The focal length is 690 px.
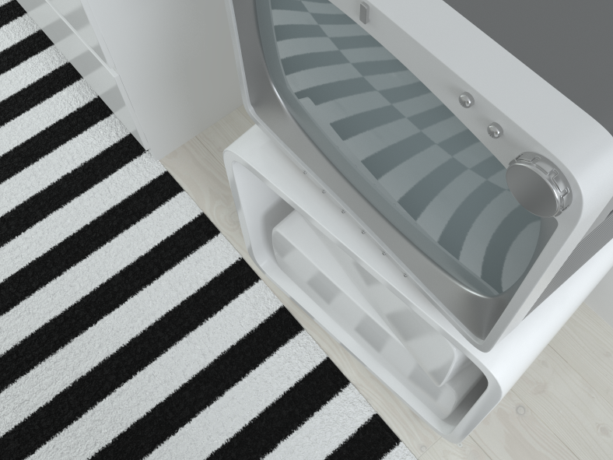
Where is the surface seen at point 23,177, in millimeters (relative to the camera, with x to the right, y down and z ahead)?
(-582, -108, 1426)

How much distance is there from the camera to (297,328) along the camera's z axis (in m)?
1.26

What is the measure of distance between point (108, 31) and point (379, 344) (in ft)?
2.13

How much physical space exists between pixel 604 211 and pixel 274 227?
24.6 inches

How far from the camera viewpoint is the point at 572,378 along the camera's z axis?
121 centimetres

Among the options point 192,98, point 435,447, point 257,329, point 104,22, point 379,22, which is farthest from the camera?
point 192,98

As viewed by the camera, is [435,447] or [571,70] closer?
[571,70]

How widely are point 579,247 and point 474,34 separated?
21 centimetres

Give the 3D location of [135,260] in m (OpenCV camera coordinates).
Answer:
(-0.33, 0.06, 1.33)

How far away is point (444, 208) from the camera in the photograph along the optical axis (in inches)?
24.2

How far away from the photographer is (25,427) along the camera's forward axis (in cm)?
120

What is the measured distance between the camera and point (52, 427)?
3.93ft

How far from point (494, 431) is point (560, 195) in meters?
0.84

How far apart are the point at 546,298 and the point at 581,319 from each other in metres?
0.60

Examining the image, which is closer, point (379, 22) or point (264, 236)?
point (379, 22)

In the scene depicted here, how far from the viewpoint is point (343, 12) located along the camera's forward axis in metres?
0.52

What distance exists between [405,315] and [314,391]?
40 centimetres

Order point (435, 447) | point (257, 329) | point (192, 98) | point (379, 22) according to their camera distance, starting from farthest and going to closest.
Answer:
point (192, 98) > point (257, 329) > point (435, 447) > point (379, 22)

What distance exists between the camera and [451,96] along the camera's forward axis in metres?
0.47

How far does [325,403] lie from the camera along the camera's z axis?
1.20 metres

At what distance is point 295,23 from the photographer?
2.09ft

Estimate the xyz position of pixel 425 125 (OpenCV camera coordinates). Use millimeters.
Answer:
(96, -85, 557)
